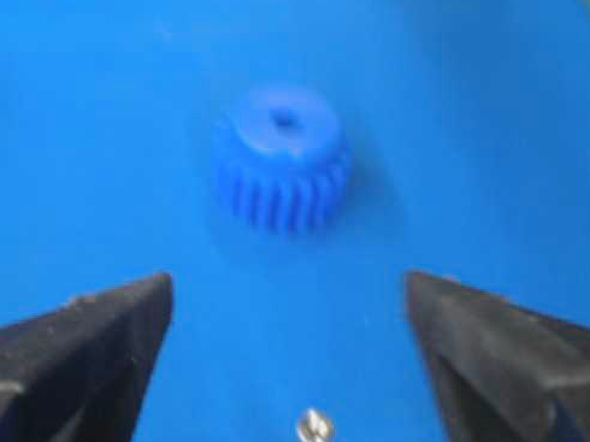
Query: Less than 0.63m from the camera: is that where point (76, 125) is? Return a boolean.
Result: true
Query: How far does point (483, 48) lie from the point of view of this shot?
Result: ~0.483m
Query: How far is point (76, 277) from where the picture was taken?
Result: ~0.332m
Query: Find the distance between point (382, 9) and point (483, 48).
Result: ~0.069m
Query: For this image, is point (390, 219) less than 0.6m away from the camera? Return a boolean.
Result: true
Query: Could you estimate how far point (496, 213) is from the camera?
Result: ~0.386m
